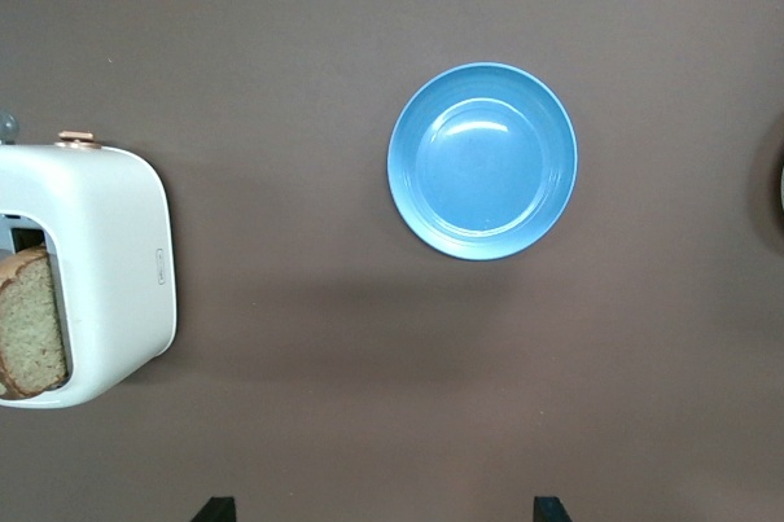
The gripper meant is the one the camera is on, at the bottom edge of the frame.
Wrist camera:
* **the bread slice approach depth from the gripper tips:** 9.0 inches
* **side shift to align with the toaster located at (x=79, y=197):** left: 10.5 inches
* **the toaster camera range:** 15.9 inches
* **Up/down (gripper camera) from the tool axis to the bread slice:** up
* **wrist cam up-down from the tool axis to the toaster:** up: 5.4 inches
